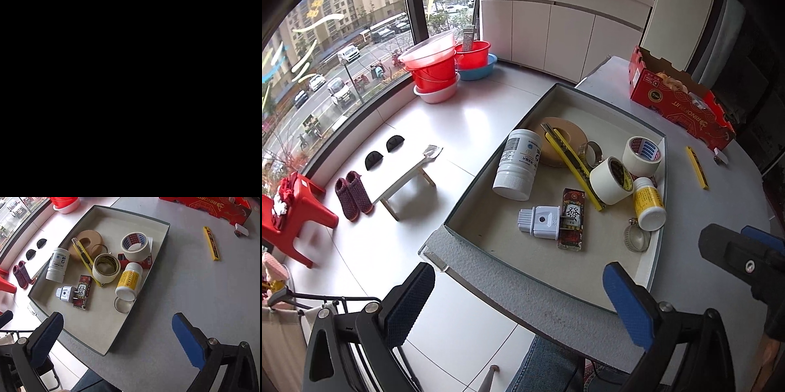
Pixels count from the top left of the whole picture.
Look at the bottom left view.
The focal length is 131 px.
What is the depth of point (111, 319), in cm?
22.8
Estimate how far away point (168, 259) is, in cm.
25.8
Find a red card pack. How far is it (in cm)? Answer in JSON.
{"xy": [82, 291], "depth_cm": 24.5}
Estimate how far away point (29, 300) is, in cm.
91.0
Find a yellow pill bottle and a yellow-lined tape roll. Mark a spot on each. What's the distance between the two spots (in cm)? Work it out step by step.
Yellow pill bottle: at (129, 281), depth ≈ 20.1 cm
Yellow-lined tape roll: at (106, 268), depth ≈ 26.4 cm
Offset in the image plane ≈ 4.6 cm
Depth offset = 26.4 - 20.1 = 6.3 cm
Distance = √(offset in the image plane² + depth offset²) = √(4.6² + 6.3²) = 7.8 cm
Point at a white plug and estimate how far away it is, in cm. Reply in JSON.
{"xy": [65, 293], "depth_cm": 24.2}
